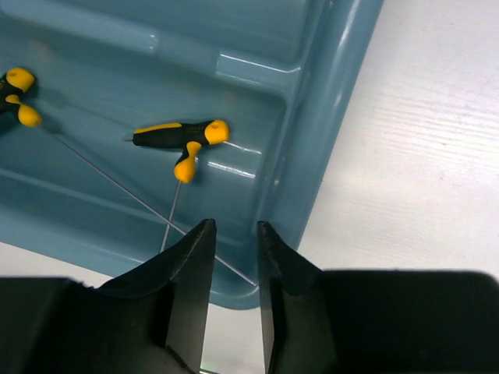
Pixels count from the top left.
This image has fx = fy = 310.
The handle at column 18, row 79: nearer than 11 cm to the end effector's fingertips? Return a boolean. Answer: False
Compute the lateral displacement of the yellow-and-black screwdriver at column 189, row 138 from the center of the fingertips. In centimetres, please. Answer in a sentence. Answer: The lateral move that lines the hand up with the yellow-and-black screwdriver at column 189, row 138 is 3.7 cm to the left.
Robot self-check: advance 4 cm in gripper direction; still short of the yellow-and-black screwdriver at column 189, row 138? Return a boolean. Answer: True
